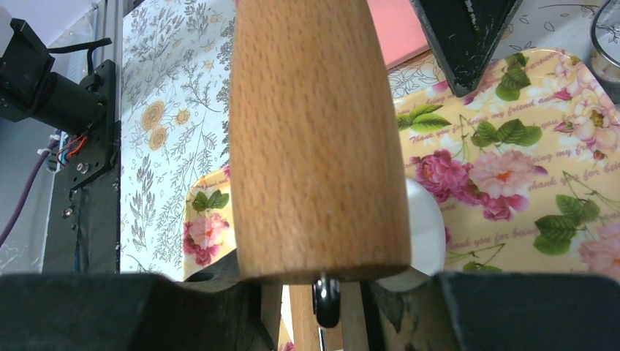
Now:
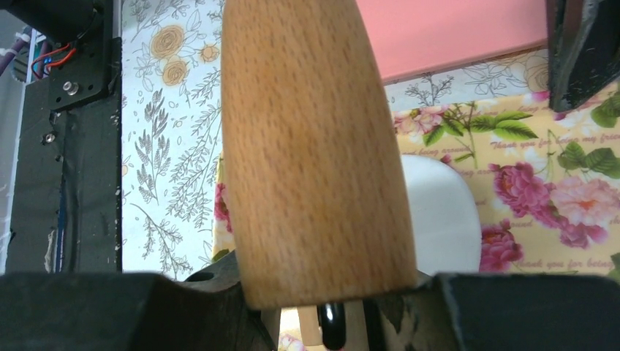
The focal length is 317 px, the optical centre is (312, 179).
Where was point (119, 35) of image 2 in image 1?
[119, 119]
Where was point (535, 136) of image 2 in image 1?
[448, 123]
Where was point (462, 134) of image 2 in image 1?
hidden
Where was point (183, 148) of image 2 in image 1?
[165, 199]
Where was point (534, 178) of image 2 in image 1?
[452, 162]
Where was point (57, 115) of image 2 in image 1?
[74, 192]
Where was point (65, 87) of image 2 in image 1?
[78, 168]
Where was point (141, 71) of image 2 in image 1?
[134, 143]
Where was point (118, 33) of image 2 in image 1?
[118, 117]
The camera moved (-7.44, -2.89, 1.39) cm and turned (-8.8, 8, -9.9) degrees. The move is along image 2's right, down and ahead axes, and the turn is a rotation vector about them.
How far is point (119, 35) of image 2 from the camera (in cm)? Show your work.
In image 1: (119, 119)
Lens distortion: small
Without the rotation = (119, 119) rotated by (8.8, -8, 9.9) degrees = (60, 15)
Shift in x = 60 - 119 = -59 px
Pixels from centre = 60 - 312 = -252 px
Depth = (focal length * move right - pixels from centre * move ahead) / shift = (317 * (-7.44) - (-252) * 1.39) / (-59) = (-2358.48 - (-350.28)) / (-59) = -2008.2 / (-59) = 34.0 cm
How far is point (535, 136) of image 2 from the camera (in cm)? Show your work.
In image 1: (448, 123)
Lens distortion: small
Without the rotation = (448, 123) rotated by (8.8, -8, 9.9) degrees = (413, 96)
Shift in x = 413 - 535 = -122 px
Pixels from centre = 413 - 312 = 101 px
Depth = (focal length * move right - pixels from centre * move ahead) / shift = (317 * (-7.44) - 101 * 1.39) / (-122) = (-2358.48 - 140.39) / (-122) = -2498.87 / (-122) = 20.5 cm
